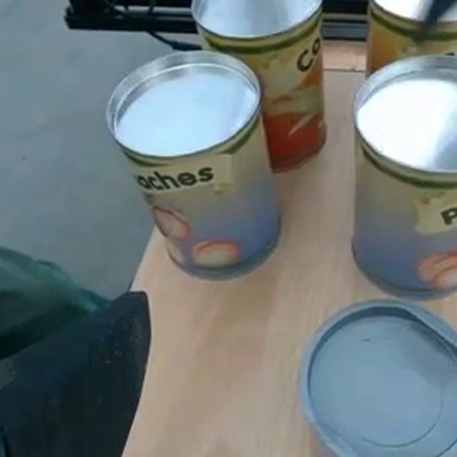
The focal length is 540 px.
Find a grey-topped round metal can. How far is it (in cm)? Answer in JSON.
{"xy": [183, 106], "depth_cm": 24.1}
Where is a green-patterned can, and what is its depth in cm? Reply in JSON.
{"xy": [441, 113], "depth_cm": 21.7}
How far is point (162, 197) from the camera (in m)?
0.246
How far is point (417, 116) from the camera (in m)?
0.217
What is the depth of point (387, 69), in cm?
23.4
